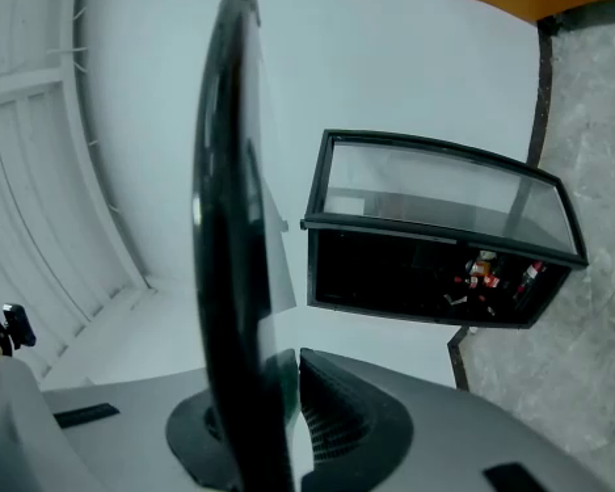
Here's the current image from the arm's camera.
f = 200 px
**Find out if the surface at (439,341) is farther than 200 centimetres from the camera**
No

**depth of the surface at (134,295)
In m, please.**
1.453

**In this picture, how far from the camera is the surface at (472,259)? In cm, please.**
72.7

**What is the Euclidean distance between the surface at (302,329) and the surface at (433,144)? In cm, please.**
132.9

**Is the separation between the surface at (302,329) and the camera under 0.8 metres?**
No

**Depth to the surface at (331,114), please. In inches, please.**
28.0

